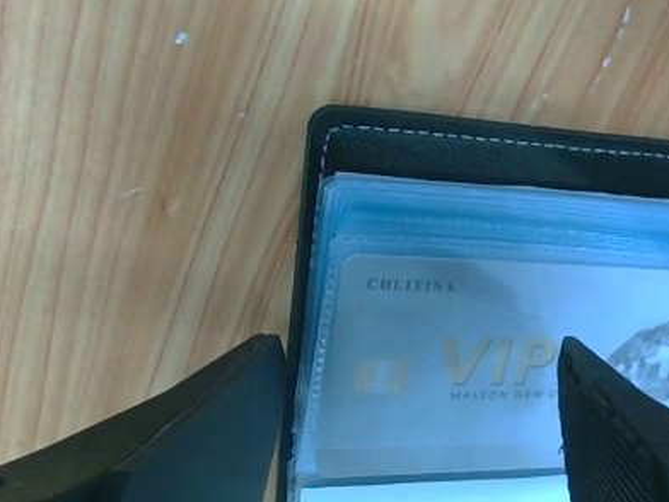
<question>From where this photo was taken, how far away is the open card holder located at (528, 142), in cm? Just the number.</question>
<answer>14.6</answer>
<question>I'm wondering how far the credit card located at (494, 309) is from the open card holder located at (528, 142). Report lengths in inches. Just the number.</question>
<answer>1.4</answer>
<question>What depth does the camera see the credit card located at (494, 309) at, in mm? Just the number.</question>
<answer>153</answer>
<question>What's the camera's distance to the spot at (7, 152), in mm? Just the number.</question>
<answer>138</answer>
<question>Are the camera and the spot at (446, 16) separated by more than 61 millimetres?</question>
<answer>Yes</answer>
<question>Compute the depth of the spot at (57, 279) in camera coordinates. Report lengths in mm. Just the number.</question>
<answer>149</answer>
